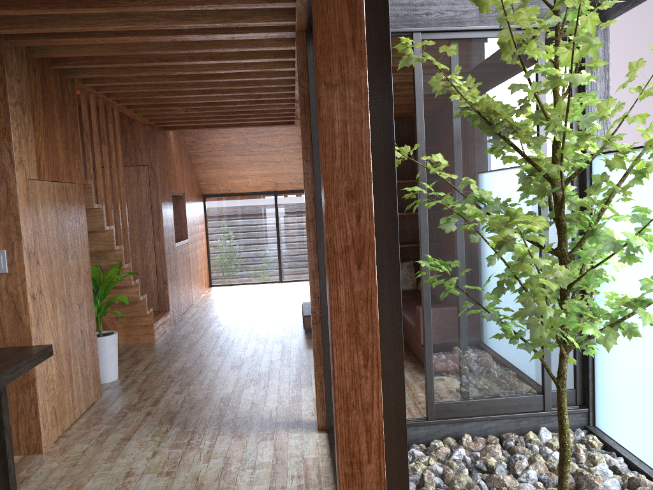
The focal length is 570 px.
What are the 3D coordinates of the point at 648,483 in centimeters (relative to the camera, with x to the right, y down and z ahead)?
(151, 114, 273)

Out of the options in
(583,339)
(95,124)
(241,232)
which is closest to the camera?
(583,339)

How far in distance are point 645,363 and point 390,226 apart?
233 cm

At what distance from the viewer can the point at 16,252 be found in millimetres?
3115

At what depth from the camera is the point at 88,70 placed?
12.8 feet

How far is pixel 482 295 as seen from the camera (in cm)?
337

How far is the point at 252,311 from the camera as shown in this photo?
7156 millimetres

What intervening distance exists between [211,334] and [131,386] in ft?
5.56

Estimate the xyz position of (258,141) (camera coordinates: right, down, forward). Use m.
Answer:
(-1.13, -1.56, 8.26)

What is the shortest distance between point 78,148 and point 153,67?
78 centimetres

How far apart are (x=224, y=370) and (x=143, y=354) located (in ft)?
3.61

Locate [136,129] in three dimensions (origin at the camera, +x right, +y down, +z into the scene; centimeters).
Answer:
(-223, -133, 634)

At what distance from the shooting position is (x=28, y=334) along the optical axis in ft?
10.4

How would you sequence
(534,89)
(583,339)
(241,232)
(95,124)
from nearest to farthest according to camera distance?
(534,89)
(583,339)
(95,124)
(241,232)

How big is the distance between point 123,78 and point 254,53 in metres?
1.15

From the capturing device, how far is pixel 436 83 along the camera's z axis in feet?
7.69

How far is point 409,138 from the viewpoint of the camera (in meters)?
7.00

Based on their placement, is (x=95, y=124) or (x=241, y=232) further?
(x=241, y=232)

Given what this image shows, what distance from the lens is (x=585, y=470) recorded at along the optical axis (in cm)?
297

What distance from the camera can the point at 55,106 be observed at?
3.66 metres

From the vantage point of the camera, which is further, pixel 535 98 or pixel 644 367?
pixel 644 367

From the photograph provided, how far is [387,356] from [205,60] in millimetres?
3001

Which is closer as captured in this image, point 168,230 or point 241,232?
point 168,230
